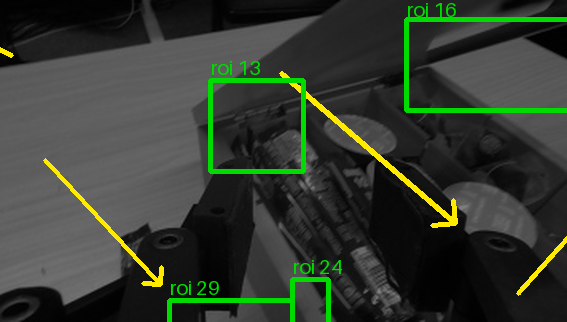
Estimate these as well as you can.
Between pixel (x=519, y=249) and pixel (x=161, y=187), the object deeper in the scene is pixel (x=161, y=187).
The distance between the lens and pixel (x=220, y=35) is 19.8 in.
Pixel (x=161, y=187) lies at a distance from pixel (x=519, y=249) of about 10.9 in.
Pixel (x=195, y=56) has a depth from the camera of 17.9 in.
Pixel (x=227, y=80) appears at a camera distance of 16.6 in.
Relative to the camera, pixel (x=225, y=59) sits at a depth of 17.9 in.
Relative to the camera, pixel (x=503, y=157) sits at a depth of 10.5 in.
